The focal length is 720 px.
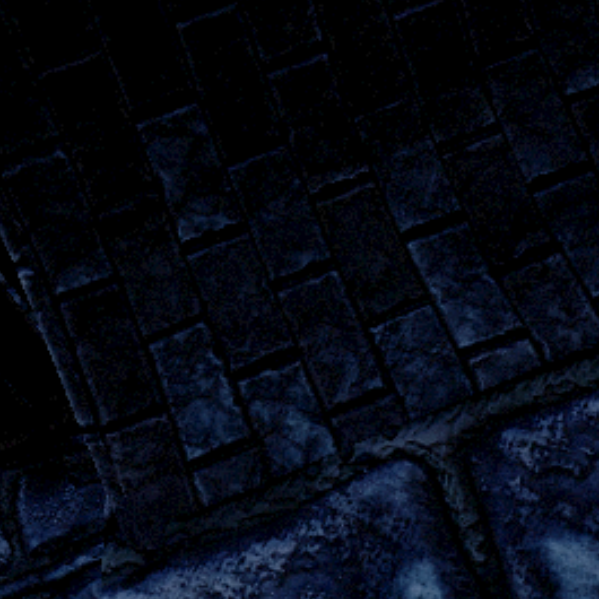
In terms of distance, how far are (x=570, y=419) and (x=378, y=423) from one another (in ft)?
1.36

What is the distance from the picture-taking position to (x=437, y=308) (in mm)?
1747

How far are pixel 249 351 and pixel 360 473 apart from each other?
40cm

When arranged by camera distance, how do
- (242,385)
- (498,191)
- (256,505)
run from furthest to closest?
1. (498,191)
2. (242,385)
3. (256,505)

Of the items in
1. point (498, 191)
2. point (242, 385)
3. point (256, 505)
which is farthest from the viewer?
point (498, 191)

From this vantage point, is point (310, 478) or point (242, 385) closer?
point (310, 478)

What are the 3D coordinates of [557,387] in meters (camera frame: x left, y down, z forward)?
(-0.57, 0.20, 1.62)

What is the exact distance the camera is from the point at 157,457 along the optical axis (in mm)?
1636

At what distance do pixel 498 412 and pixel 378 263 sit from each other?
47cm

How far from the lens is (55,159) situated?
69.9 inches

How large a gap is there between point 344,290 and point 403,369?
25cm

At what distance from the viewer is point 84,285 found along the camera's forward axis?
5.81ft

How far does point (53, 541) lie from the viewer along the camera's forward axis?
327 cm

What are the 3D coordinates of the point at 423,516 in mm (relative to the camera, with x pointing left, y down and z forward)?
(-262, 464, 1488)

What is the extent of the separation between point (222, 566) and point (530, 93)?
1365mm

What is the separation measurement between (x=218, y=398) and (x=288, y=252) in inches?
15.8

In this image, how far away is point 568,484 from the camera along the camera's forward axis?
4.87 ft

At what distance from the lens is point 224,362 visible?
1734 mm

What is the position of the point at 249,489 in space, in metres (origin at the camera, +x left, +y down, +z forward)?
(0.11, 0.43, 1.58)

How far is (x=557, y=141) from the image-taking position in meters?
1.87

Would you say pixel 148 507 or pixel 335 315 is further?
pixel 335 315

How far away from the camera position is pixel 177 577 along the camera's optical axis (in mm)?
1486

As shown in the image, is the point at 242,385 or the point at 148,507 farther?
the point at 242,385
